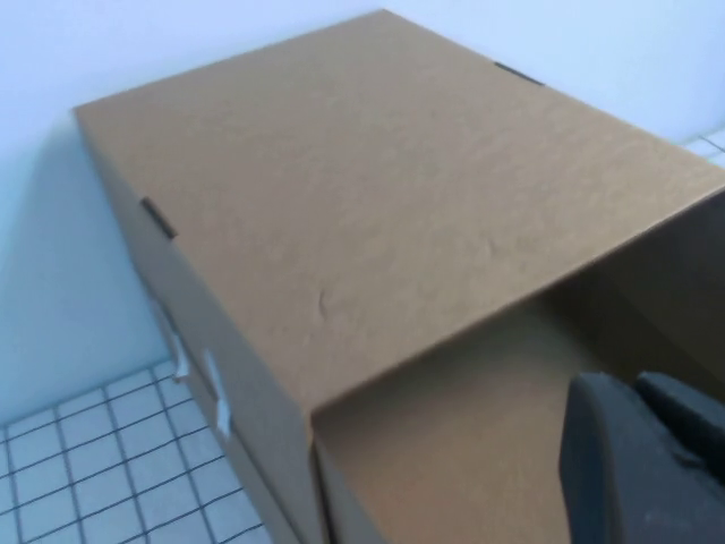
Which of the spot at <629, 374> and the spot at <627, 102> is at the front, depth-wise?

The spot at <629, 374>.

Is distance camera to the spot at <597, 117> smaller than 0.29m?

No.

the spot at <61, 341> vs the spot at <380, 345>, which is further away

The spot at <61, 341>.

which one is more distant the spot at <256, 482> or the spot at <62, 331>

The spot at <62, 331>.

